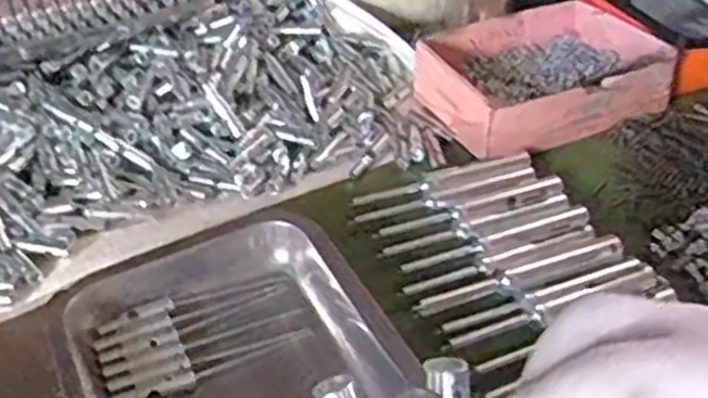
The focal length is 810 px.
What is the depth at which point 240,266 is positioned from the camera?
0.559 m

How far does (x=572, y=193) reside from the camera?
1.995ft

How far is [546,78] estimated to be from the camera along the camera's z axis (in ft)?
2.384

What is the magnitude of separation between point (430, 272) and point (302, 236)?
9.1cm

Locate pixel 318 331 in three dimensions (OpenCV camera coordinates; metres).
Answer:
(-0.023, 0.086, 0.518)

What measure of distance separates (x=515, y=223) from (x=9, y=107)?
41.0 cm

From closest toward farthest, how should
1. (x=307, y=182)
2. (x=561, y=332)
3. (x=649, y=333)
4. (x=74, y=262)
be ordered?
(x=649, y=333), (x=561, y=332), (x=74, y=262), (x=307, y=182)

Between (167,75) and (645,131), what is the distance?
39.8 centimetres

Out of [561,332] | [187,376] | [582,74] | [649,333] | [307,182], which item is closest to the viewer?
[649,333]

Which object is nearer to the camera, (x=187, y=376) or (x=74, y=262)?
(x=187, y=376)

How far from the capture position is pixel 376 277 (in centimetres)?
55.0

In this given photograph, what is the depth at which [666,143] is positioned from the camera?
656 millimetres

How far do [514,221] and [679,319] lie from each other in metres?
0.330

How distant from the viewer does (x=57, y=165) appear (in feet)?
2.071

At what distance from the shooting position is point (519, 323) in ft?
1.648

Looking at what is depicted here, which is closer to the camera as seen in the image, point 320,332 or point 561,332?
point 561,332

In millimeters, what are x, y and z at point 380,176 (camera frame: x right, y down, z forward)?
(20, -17, 643)

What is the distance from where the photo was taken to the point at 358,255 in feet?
1.846

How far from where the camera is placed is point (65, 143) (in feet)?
2.091

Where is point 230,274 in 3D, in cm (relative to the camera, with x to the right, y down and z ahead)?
(-8.7, 5.3, 55.7)

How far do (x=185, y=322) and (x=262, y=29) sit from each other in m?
0.331

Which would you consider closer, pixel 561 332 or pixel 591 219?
pixel 561 332

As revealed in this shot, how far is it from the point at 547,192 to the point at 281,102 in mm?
238
